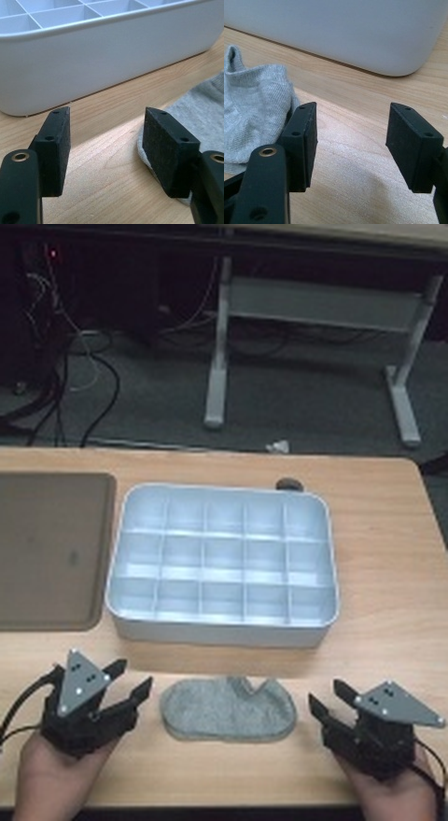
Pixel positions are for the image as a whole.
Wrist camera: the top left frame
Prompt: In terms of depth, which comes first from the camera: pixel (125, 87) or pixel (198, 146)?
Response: Pixel (198, 146).

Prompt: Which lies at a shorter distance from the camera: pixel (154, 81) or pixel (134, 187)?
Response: Pixel (134, 187).

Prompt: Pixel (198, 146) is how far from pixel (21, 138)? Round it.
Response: Approx. 13 cm.

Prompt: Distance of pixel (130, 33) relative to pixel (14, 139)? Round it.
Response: Approx. 13 cm.

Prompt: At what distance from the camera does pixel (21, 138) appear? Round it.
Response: Approx. 15 cm.

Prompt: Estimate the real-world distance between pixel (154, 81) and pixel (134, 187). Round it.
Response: Approx. 13 cm.

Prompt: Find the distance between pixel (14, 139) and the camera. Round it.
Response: Approx. 15 cm.

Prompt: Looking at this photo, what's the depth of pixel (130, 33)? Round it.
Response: Approx. 17 cm.

